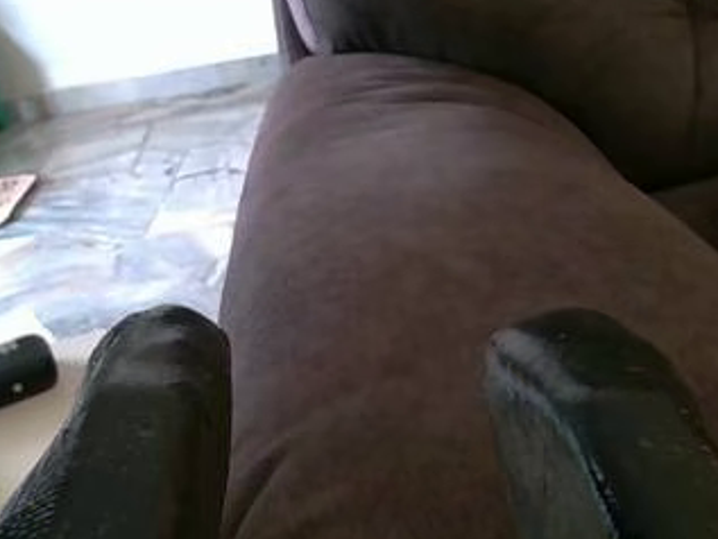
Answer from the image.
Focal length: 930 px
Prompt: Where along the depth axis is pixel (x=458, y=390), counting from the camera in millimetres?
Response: Approximately 296mm.

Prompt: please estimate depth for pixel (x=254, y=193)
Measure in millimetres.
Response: 546mm, roughly.

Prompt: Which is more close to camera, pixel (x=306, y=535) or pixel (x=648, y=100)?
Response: pixel (x=306, y=535)

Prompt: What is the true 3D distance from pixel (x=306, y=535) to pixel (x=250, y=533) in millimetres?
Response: They're about 24mm apart.

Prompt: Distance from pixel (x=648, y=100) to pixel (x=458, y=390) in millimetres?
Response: Just about 541mm.

